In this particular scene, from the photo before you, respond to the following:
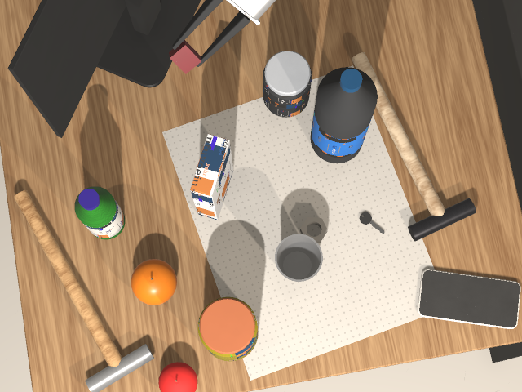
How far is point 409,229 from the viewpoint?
1733 mm

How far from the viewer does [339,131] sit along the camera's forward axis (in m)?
1.58

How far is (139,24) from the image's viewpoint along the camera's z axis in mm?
1761

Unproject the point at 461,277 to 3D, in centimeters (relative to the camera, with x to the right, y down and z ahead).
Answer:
(32.2, 13.1, 171.7)

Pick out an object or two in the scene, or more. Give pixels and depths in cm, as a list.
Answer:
- box (212, 176): 156.2 cm
- hammer (414, 165): 173.8 cm

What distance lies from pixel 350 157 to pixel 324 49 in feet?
0.65

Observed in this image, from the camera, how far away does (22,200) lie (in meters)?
1.73

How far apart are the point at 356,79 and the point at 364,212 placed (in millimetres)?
334

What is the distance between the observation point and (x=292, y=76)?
5.462 ft

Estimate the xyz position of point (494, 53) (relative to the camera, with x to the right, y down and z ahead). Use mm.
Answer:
(464, -283, 2118)

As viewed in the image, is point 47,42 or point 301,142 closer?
point 47,42

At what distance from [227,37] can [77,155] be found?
36.6 cm

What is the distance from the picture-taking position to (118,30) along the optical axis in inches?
71.05

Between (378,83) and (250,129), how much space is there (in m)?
0.22

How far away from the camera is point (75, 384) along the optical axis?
1693 mm

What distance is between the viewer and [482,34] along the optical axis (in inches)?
86.01

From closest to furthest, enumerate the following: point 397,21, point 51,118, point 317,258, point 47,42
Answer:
1. point 47,42
2. point 51,118
3. point 317,258
4. point 397,21

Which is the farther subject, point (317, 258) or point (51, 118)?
point (317, 258)
